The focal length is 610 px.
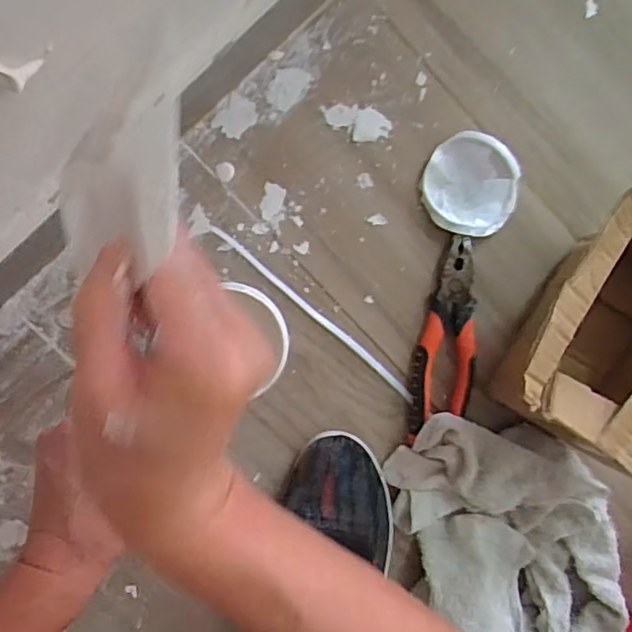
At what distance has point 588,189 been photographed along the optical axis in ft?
1.832

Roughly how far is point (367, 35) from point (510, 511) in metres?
0.442

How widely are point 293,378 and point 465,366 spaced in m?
0.152

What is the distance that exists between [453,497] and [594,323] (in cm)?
22.8

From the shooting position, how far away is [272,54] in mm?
514

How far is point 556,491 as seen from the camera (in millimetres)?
532

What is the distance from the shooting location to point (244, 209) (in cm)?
52.6

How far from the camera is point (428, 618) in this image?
0.277 metres

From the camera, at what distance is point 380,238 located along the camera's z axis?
545 mm

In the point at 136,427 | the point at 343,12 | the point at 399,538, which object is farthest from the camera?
the point at 399,538

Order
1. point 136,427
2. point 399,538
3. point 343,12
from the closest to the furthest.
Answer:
point 136,427, point 343,12, point 399,538

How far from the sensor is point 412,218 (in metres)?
0.543

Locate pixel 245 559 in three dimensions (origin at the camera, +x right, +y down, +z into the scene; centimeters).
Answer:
(-2.8, 9.8, 24.5)

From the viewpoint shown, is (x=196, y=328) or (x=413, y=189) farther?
(x=413, y=189)

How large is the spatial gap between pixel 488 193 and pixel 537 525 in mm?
300

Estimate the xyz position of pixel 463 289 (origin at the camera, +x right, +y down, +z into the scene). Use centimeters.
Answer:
(13.1, -2.3, 54.3)

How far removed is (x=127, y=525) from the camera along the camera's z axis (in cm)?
22.8

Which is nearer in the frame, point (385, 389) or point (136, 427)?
point (136, 427)

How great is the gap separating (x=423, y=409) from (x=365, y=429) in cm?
5.8

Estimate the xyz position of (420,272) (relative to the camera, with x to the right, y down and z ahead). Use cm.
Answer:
(9.4, -3.9, 54.7)

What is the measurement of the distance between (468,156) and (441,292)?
0.391ft

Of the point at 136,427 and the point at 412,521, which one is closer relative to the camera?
the point at 136,427

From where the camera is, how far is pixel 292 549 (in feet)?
0.848
